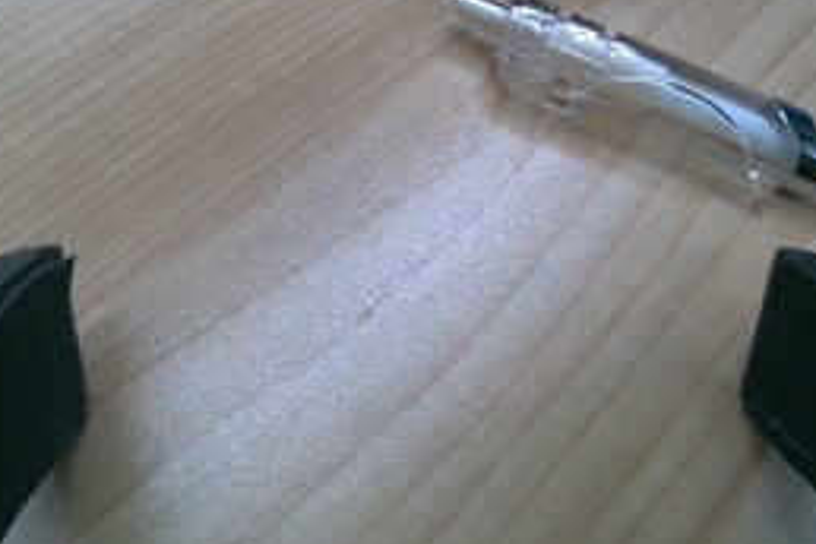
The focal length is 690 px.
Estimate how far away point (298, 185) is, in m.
0.109
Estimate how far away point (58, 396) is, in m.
0.078
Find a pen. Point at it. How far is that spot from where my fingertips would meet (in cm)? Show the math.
Where the fingertips would meet: pixel (432, 324), depth ~ 11.2 cm
Pen: pixel (586, 71), depth ~ 11.0 cm
Forward = object depth - fingertip depth = 11.0 - 11.2 = -0.2 cm
Right of the fingertips ~ 2.5 cm
Down from the fingertips ~ -4.1 cm
Straight-line distance = sqrt(forward**2 + right**2 + down**2) = sqrt((-0.2)**2 + 2.5**2 + (-4.1)**2) = 4.8 cm
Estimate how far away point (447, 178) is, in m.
0.110
